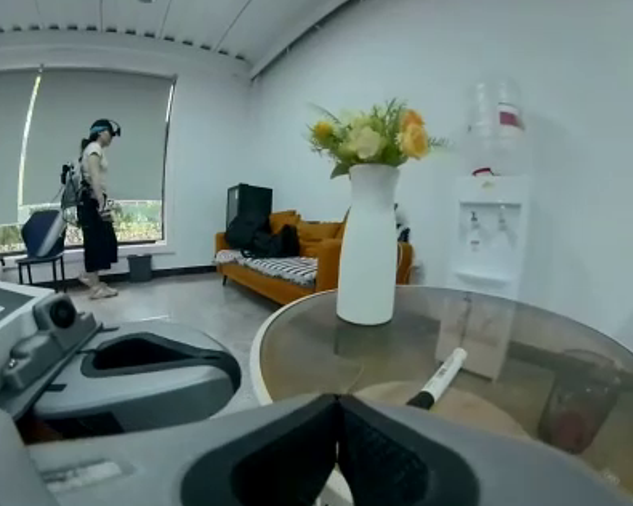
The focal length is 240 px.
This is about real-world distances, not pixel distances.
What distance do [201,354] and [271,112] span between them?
3.249 metres

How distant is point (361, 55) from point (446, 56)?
78.9 centimetres

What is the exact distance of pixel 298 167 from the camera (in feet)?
7.744

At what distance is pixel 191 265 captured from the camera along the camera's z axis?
294.5 centimetres

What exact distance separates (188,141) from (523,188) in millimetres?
3395

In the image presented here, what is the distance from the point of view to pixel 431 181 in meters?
1.309

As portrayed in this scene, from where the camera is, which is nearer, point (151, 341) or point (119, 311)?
point (151, 341)

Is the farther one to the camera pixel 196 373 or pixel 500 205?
pixel 500 205

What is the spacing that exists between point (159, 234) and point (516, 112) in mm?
3499

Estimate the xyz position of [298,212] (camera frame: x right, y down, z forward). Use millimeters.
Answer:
(-176, -403, 2379)

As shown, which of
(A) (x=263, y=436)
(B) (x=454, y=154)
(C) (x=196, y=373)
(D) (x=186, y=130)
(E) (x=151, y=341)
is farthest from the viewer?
(D) (x=186, y=130)

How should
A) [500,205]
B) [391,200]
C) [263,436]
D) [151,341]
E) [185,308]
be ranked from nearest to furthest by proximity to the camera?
[263,436] < [151,341] < [391,200] < [500,205] < [185,308]

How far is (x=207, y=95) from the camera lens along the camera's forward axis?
9.346 feet

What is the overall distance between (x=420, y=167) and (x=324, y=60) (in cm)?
160.7

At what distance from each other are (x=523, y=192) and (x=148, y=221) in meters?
3.494

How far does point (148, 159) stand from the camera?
2641mm

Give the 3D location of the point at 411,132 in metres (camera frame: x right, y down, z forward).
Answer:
(0.114, -0.152, 0.271)

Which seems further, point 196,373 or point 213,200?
point 213,200

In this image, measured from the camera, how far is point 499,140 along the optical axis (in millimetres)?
798

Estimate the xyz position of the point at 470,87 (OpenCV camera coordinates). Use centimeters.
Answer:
(68.6, -78.7, 87.9)

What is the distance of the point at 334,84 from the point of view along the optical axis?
6.350 feet

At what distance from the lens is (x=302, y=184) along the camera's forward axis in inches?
91.45

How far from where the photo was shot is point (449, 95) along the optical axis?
1179 mm
